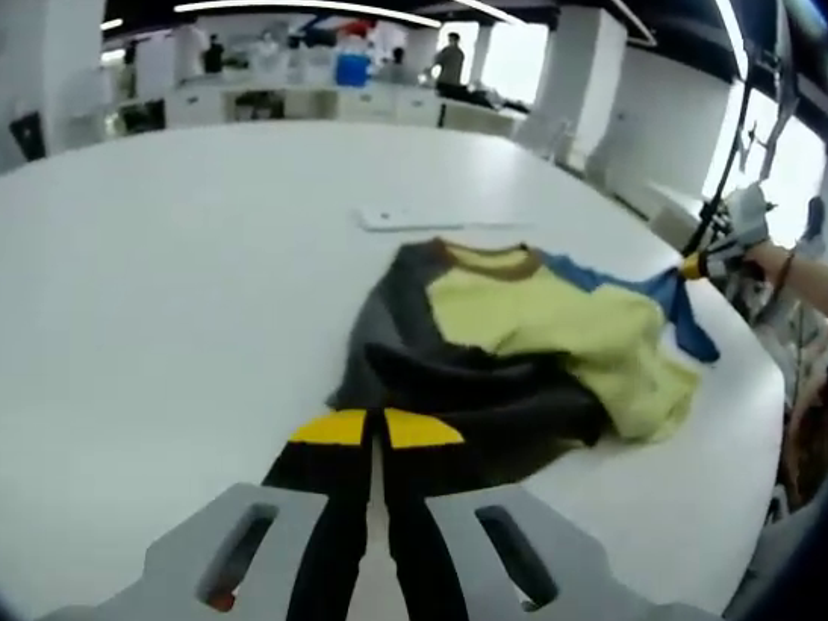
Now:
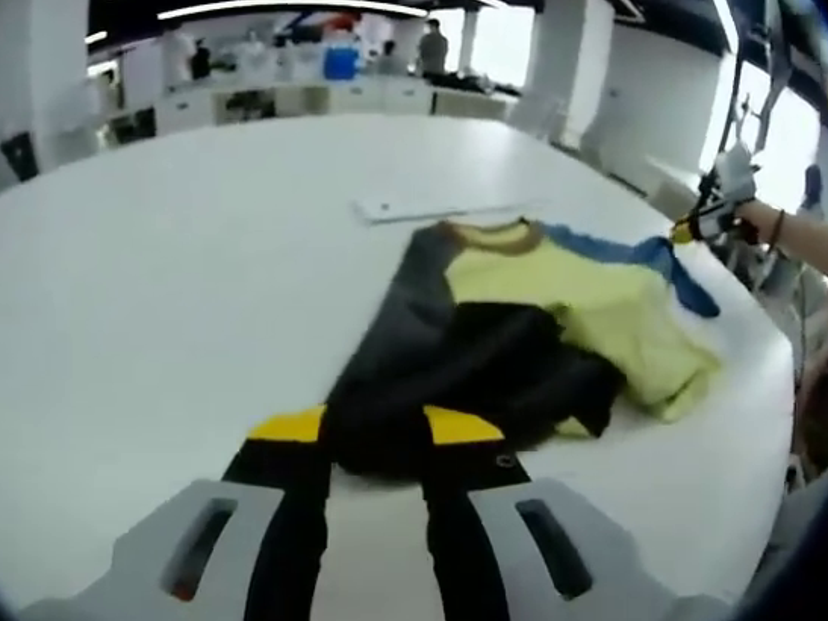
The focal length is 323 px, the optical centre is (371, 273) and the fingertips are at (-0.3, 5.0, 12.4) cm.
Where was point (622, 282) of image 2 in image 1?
[614, 310]
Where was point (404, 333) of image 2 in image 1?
[383, 344]
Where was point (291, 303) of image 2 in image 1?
[283, 305]
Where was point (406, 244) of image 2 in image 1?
[391, 258]
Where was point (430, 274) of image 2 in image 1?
[411, 290]
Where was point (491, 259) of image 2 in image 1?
[482, 282]
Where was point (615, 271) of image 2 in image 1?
[611, 298]
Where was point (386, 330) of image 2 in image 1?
[364, 339]
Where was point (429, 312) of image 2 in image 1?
[407, 327]
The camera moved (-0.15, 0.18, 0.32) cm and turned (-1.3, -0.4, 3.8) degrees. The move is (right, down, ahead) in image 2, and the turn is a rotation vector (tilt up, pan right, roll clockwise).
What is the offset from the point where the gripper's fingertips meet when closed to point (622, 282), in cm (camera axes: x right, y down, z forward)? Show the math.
Same point in image 1: (614, 310)
Lens distortion: too large to triangulate
Depth ≈ 18.7 cm
Right of the camera ≈ 18.8 cm
Down from the camera ≈ 0.7 cm
From the fingertips = (right, down, depth) − fingertips = (18.8, 0.7, 18.7) − (-0.3, 5.0, 12.4) = (19.1, -4.3, 6.3) cm
Would the fingertips close on that exact spot? no
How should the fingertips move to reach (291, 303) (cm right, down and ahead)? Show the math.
Same point in image 1: (283, 305)
Lens distortion: small
Without the rotation = (283, 305) rotated by (1.3, 0.4, -3.8) degrees = (288, 303)
Parallax in x = 288 − 291 = -3 px, too small to triangulate
Depth ≈ 24.0 cm
Right of the camera ≈ -6.1 cm
Down from the camera ≈ 2.3 cm
From the fingertips = (right, down, depth) − fingertips = (-6.1, 2.3, 24.0) − (-0.3, 5.0, 12.4) = (-5.8, -2.7, 11.6) cm
Would the fingertips close on that exact spot? no
